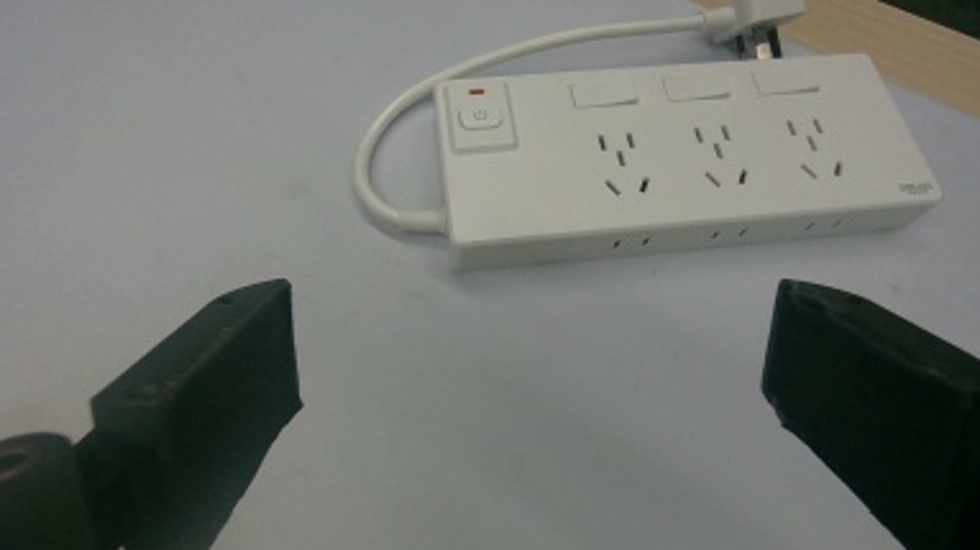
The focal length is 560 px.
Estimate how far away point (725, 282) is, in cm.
24.3
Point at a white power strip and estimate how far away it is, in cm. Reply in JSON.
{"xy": [679, 157], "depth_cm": 23.9}
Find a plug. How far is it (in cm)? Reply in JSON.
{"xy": [756, 21], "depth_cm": 26.8}
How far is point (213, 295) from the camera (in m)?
0.232
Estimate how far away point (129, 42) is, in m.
0.289
